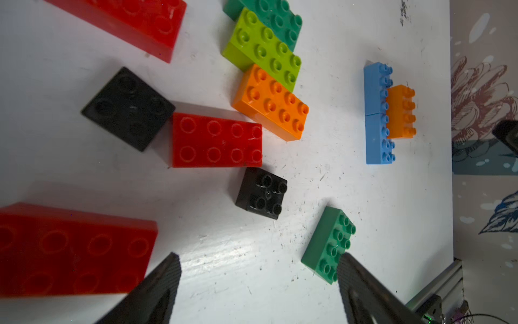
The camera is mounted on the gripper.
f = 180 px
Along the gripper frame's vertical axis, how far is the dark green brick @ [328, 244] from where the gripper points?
down: 0.065 m
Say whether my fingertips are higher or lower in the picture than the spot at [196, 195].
lower
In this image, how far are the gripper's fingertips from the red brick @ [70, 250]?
0.087 m
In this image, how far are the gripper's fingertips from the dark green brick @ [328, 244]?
0.114 m
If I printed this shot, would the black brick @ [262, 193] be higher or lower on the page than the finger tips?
higher
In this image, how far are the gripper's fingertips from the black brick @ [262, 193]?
0.051 m
